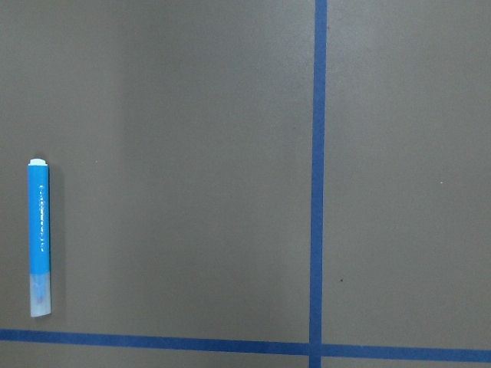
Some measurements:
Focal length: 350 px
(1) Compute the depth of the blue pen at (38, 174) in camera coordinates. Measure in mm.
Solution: 304 millimeters
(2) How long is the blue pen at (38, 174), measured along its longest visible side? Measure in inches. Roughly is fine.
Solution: 5 inches
